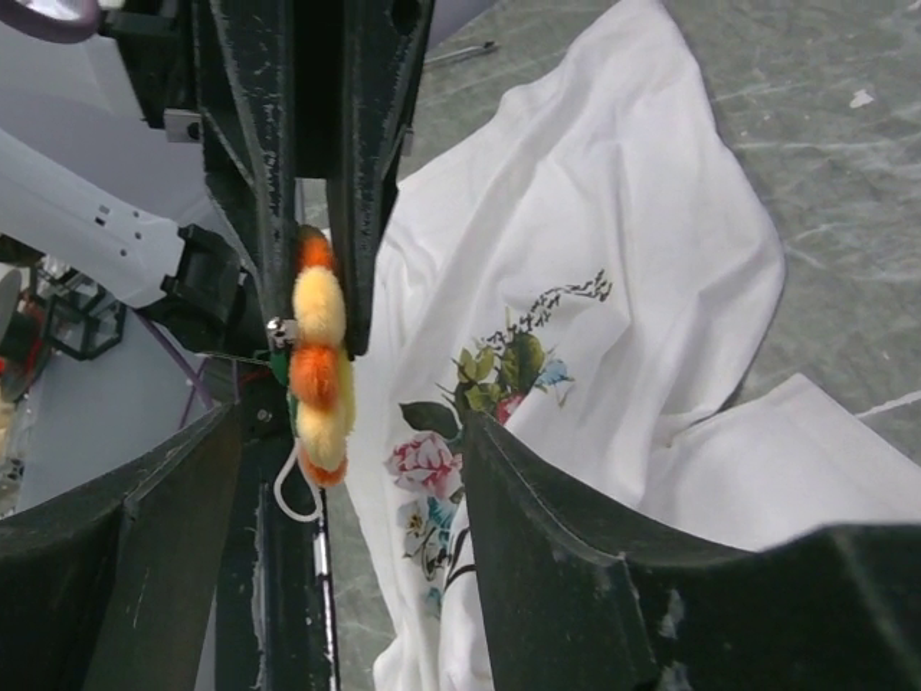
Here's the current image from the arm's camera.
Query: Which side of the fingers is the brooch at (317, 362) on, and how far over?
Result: left: 0.6 cm
